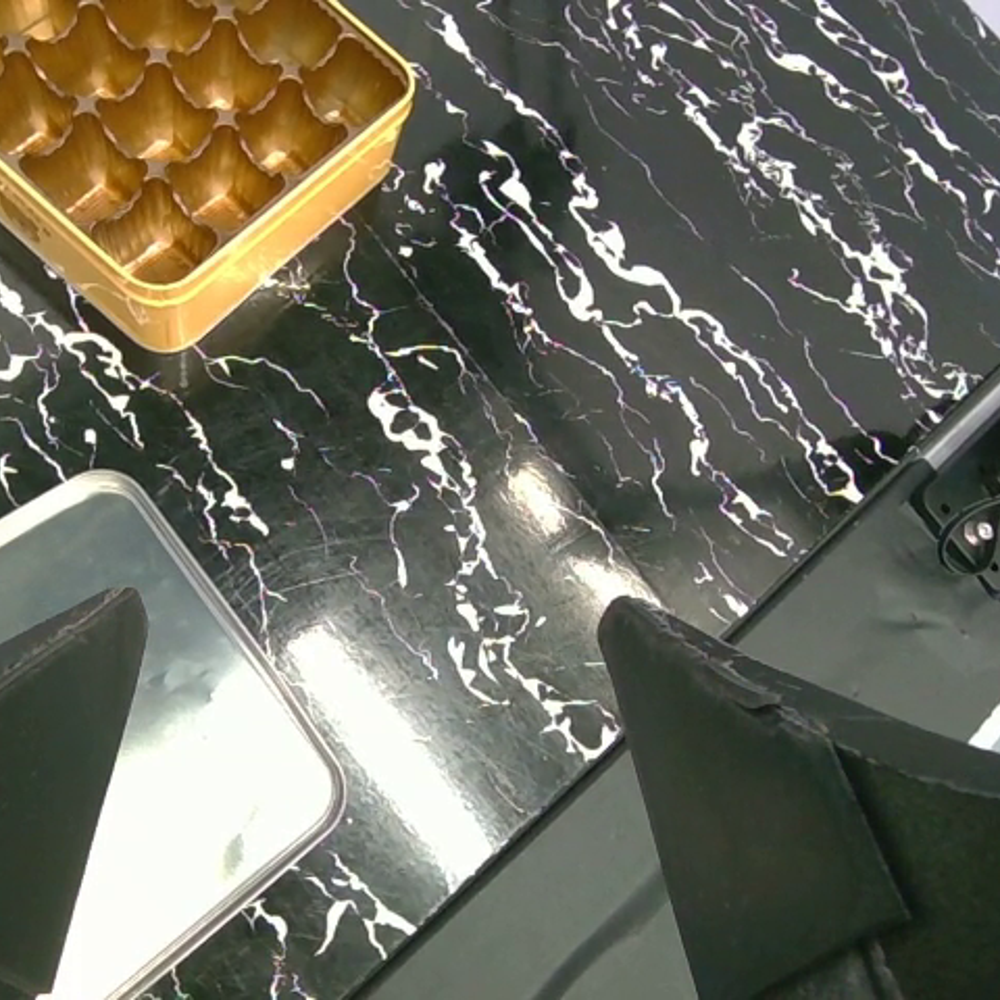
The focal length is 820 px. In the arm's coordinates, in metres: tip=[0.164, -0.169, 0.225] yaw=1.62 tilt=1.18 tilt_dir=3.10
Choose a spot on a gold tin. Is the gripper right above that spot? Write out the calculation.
Gold tin: at (111, 98)
Going straight down, the gripper lands at: (273, 697)
Offset right in the picture ≈ -0.090 m
Offset up in the picture ≈ 0.255 m
Picture right, in the arm's axes = (cos(yaw), sin(yaw)) = (cos(1.62), sin(1.62)) = (-0.049, 0.999)
Picture up, in the arm's axes = (-sin(yaw), cos(yaw)) = (-0.999, -0.049)
Move = offset right * picture right + offset up * picture up = -0.090 * (-0.049, 0.999) + 0.255 * (-0.999, -0.049) = (-0.250, -0.102) m
Goal = tip + move = (0.164, -0.169) + (-0.250, -0.102) = (-0.086, -0.271) m
Length of the move = sqrt((-0.250)^2 + (-0.102)^2) = 0.270 m
Lined up (within 0.02 m)? 0.270 >= 0.02, so no
